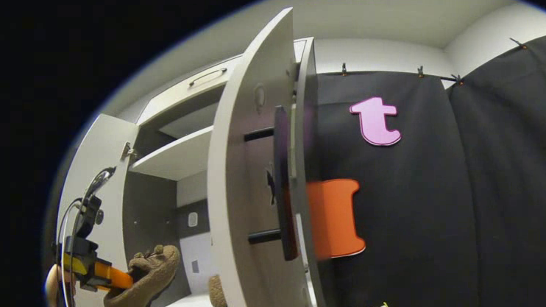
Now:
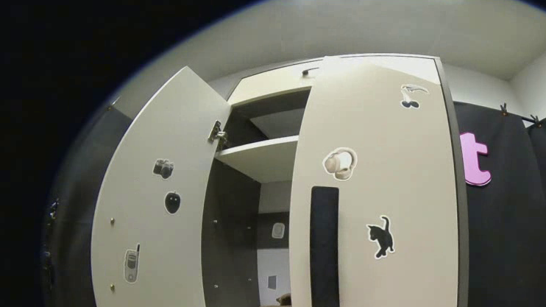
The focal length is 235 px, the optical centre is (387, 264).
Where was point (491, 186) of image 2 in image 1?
[401, 144]
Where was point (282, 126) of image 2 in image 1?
[190, 126]
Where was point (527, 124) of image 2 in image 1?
[447, 83]
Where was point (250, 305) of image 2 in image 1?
[179, 290]
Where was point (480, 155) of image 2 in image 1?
[387, 116]
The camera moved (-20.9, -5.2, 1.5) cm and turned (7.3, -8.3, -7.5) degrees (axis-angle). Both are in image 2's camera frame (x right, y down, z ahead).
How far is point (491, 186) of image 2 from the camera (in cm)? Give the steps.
Match in image 1: (401, 144)
Lens distortion: too large to triangulate
Depth ≈ 92.4 cm
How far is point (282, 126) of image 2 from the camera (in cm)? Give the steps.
Match in image 1: (190, 126)
Lens distortion: too large to triangulate
Depth ≈ 56.5 cm
